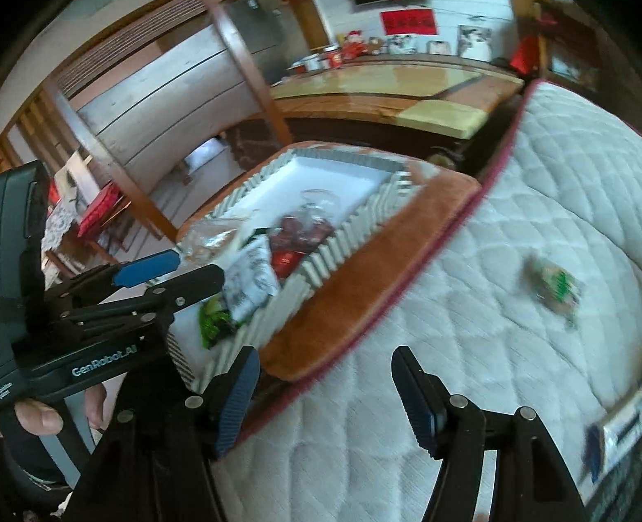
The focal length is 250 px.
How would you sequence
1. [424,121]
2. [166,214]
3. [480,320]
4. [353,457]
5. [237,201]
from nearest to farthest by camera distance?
[353,457]
[480,320]
[237,201]
[424,121]
[166,214]

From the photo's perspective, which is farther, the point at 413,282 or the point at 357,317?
the point at 413,282

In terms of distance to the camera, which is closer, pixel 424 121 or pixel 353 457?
pixel 353 457

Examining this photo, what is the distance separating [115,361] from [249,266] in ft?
0.532

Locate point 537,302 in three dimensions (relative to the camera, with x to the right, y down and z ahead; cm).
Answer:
(22.1, 3.5, 18.6)

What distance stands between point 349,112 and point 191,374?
2.113 feet

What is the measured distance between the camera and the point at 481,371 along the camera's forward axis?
17.3 centimetres

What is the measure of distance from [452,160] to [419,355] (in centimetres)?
46.5

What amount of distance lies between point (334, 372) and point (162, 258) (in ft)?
0.597

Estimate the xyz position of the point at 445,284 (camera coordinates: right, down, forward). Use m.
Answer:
(0.128, 0.022, 0.240)

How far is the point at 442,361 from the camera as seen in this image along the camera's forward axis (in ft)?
0.636

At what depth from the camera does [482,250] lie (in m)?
0.246

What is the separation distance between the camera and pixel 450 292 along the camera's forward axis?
9.17 inches

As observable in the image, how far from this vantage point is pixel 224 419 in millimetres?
66

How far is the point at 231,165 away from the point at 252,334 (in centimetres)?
189.9

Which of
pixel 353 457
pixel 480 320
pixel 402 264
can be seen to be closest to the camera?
pixel 353 457

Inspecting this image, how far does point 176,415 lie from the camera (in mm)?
61

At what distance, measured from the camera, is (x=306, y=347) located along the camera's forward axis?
219mm

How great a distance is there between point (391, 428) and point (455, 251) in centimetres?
19.6

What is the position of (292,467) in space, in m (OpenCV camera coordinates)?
(-0.027, 0.184, 0.171)

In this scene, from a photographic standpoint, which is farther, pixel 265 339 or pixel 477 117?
pixel 477 117

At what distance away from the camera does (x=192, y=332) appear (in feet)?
0.853

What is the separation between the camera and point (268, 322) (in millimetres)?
214
